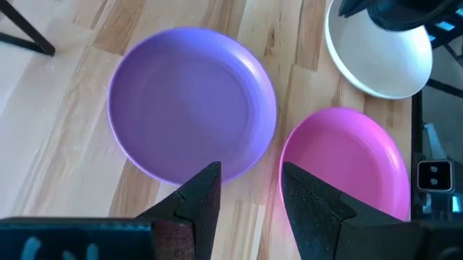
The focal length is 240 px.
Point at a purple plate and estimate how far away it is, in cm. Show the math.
Position in the image: (192, 104)
Opposite edges: (108, 110), (274, 99)
Apparent span = sqrt((274 - 108)**2 + (110 - 99)**2) = 166 px
Real span ~ 19.6 cm
Depth = focal length * real span / apparent span = 240 * 19.6 / 166 = 28.3 cm
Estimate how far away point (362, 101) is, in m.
0.371
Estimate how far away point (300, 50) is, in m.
0.362
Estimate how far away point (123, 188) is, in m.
0.260
